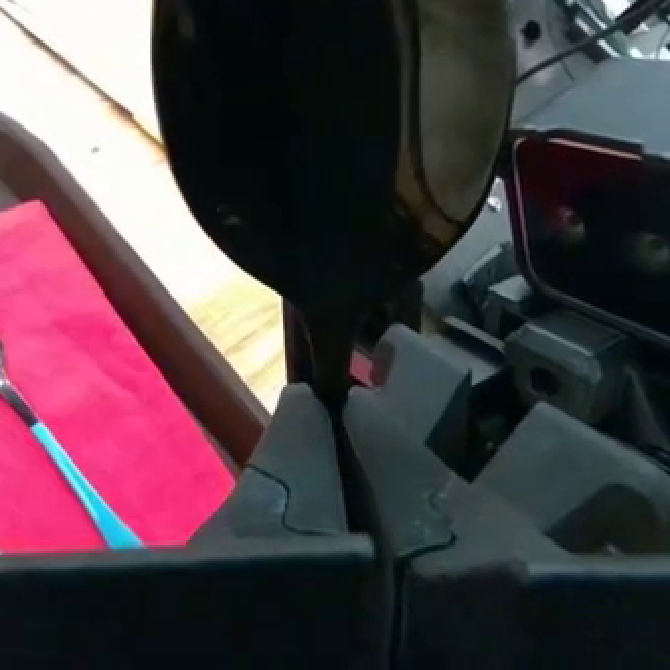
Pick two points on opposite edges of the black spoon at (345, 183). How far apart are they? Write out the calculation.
Real size: about 4.2 cm
Endpoints: (179, 183), (490, 183)
Apparent size = 490 - 179 = 311 px
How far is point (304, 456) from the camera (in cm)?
7.9
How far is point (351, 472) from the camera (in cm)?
8.2
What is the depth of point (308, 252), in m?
0.091
